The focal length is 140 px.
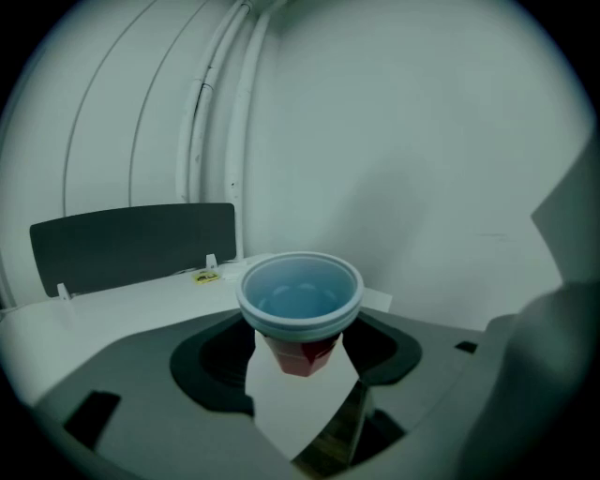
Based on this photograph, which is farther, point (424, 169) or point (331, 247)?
point (331, 247)

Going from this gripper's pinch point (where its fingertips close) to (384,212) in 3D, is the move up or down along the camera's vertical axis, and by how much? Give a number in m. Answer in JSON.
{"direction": "up", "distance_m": 0.147}

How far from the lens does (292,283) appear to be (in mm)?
98

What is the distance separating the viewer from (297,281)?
99 mm

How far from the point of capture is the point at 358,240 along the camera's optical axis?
1.680 ft

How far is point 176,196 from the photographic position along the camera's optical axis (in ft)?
1.300

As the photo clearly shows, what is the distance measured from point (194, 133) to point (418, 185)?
32.29 inches

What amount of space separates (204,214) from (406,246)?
27.83 inches

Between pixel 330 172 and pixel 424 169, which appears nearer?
pixel 424 169

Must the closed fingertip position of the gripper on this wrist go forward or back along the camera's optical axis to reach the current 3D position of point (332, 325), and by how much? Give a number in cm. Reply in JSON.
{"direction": "back", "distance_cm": 5.5}

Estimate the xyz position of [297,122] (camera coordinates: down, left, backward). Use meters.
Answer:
(-0.594, 0.010, -0.596)

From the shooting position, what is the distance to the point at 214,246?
49.9cm

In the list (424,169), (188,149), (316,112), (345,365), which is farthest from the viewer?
(316,112)

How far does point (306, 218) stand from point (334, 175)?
22.7 cm

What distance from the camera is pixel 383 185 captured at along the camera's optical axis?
42.4 centimetres

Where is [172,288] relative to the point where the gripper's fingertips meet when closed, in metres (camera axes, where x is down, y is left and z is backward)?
(0.097, 0.401, -0.227)

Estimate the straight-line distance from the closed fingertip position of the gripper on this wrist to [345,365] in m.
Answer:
0.170

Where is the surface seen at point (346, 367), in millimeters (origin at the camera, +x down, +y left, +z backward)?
(198, -72, -170)

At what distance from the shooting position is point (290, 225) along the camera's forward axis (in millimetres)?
718

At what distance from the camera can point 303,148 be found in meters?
0.602

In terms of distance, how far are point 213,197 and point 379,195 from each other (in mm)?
678

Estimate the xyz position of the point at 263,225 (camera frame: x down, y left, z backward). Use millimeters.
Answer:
(-82, 205, -798)

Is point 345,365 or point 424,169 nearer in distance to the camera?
point 345,365

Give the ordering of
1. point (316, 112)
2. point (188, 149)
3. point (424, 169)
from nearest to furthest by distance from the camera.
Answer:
point (424, 169) → point (188, 149) → point (316, 112)

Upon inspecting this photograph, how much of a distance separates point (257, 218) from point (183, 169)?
0.435 m

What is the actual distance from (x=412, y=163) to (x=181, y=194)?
2.571 ft

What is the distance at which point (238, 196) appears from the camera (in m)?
0.566
